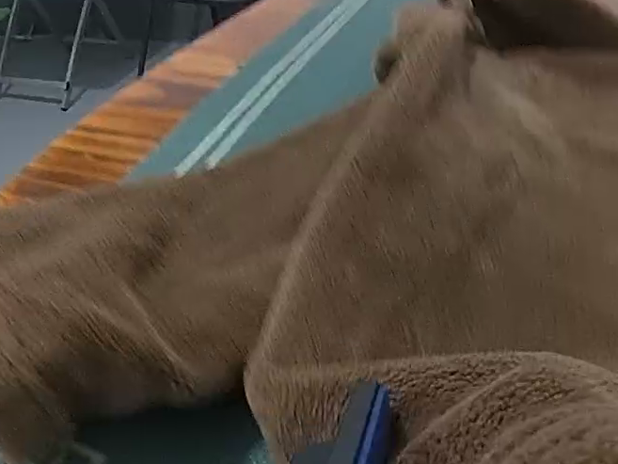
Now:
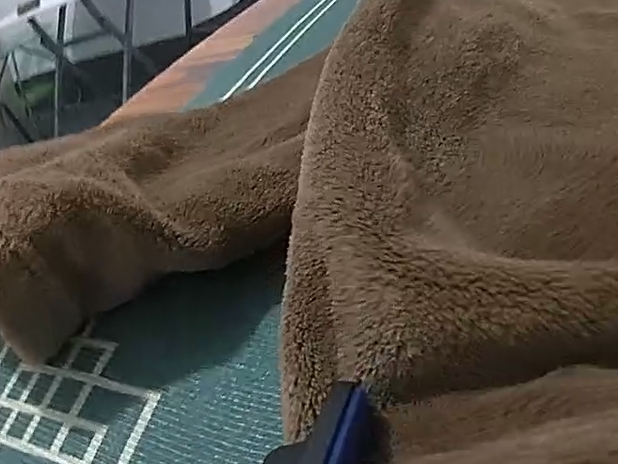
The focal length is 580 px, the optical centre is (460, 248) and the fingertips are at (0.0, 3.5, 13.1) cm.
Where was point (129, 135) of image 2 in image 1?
[125, 220]
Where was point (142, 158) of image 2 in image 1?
[140, 256]
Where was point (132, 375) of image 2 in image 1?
out of view
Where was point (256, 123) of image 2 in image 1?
[245, 209]
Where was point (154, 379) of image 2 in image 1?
out of view
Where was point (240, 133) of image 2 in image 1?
[229, 219]
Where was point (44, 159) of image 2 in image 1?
[39, 243]
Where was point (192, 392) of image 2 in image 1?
out of view
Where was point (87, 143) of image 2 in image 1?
[82, 224]
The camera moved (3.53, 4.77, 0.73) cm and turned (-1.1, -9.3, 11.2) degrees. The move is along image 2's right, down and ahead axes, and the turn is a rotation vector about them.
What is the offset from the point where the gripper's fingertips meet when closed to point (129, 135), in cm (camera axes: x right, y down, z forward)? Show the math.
In image 1: (125, 220)
Lens distortion: too large to triangulate
Depth ≈ 18.0 cm
Right of the camera ≈ -11.8 cm
Down from the camera ≈ -4.0 cm
Offset = (right, down, depth) - fingertips = (-11.8, -4.0, 18.0) - (0.0, 3.5, 13.1) = (-11.8, -7.5, 4.9) cm
Would closing now pinch that exact spot? no
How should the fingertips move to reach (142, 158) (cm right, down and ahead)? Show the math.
In image 1: (140, 256)
Lens distortion: too large to triangulate
Depth ≈ 17.4 cm
Right of the camera ≈ -10.8 cm
Down from the camera ≈ -3.0 cm
Offset = (right, down, depth) - fingertips = (-10.8, -3.0, 17.4) - (0.0, 3.5, 13.1) = (-10.8, -6.5, 4.3) cm
Would closing now pinch that exact spot? no
